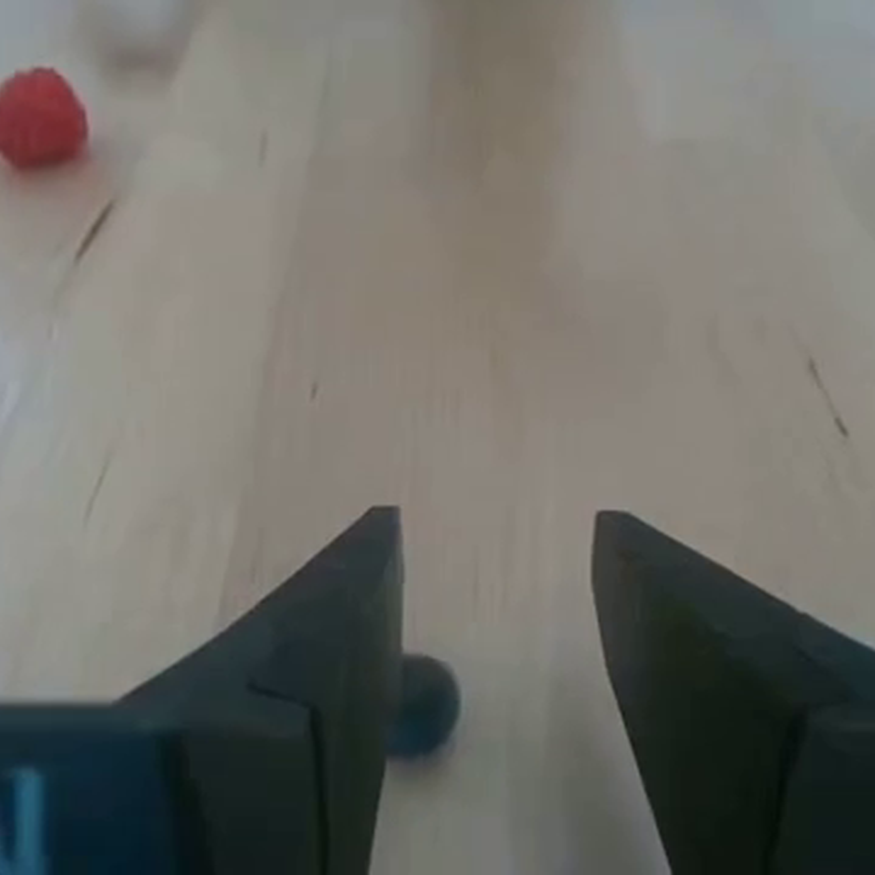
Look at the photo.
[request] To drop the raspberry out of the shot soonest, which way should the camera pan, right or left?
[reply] right
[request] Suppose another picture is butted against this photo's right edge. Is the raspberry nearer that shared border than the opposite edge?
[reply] no
